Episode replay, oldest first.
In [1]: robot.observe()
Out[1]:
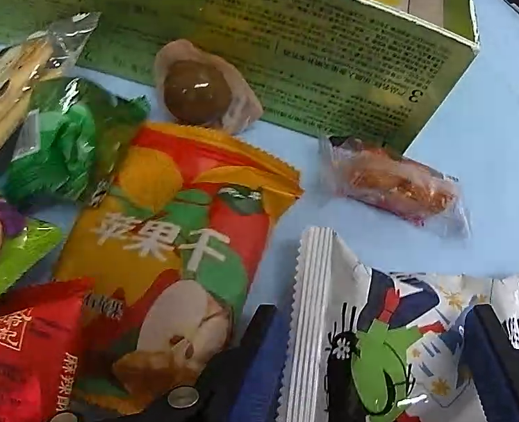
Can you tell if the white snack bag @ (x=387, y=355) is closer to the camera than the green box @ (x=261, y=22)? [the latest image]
yep
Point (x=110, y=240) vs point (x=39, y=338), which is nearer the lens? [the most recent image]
point (x=39, y=338)
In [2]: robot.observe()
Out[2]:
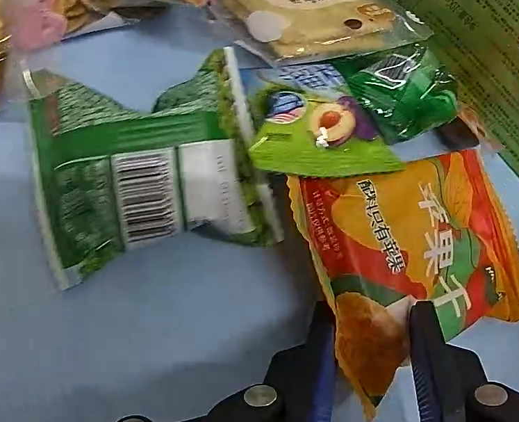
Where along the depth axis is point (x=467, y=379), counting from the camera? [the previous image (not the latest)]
about 4.1 inches
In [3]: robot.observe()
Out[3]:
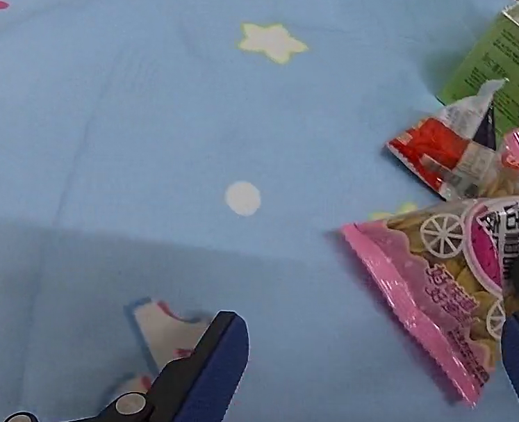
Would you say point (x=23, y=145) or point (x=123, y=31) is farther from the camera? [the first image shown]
point (x=123, y=31)
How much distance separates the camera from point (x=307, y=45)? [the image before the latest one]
about 5.6 inches
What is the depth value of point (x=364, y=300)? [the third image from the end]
about 4.7 inches
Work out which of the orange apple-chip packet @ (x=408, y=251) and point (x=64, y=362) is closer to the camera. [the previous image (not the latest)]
point (x=64, y=362)
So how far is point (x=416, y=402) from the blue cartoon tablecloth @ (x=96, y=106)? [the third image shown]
about 6.7 inches
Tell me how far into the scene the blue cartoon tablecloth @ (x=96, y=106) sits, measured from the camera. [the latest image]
about 6.7 inches
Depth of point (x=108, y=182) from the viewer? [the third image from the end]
about 5.4 inches
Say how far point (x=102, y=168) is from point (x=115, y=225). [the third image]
about 1.0 inches
